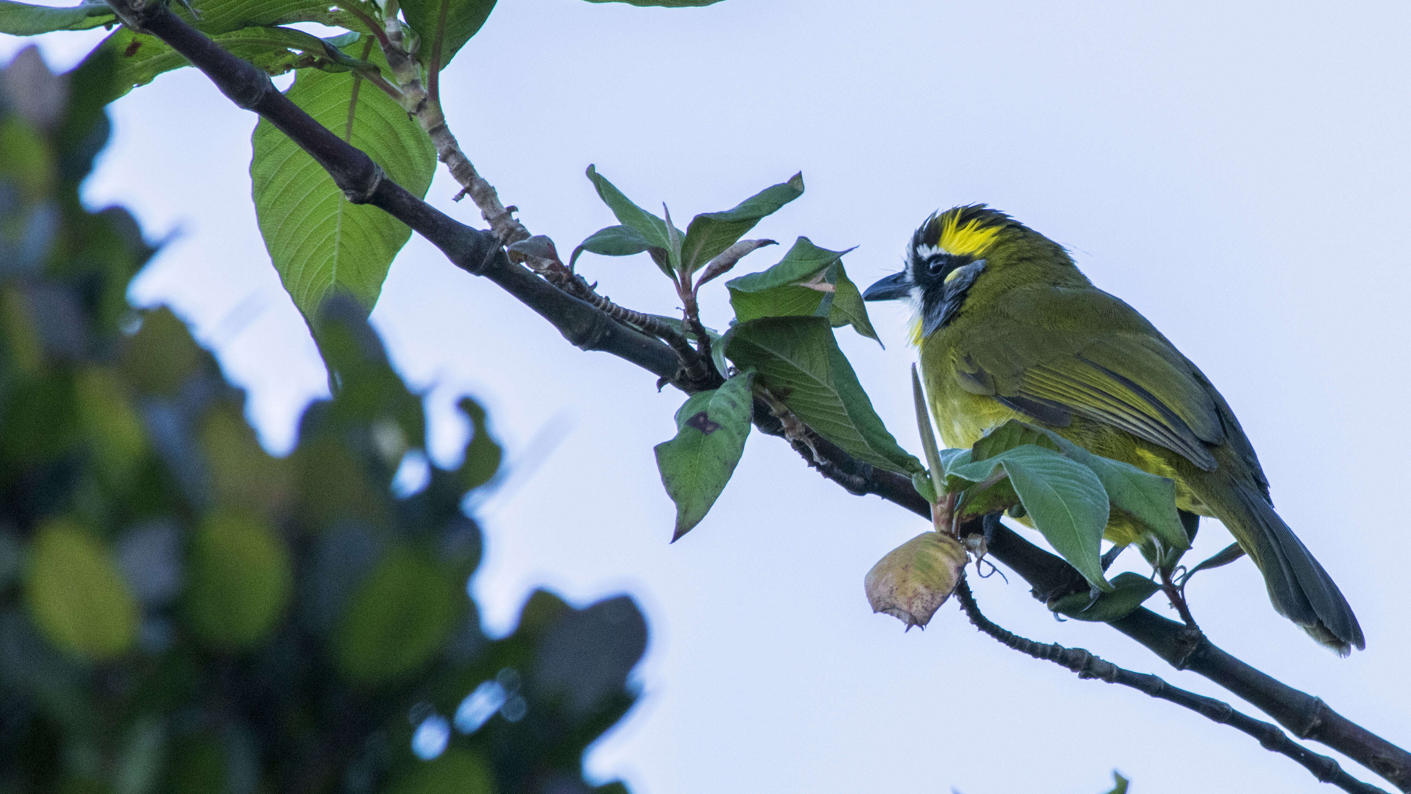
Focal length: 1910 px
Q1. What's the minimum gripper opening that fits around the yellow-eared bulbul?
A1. 6.7 cm

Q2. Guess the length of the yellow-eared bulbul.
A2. 18.0 cm

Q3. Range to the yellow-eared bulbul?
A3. 55.7 cm

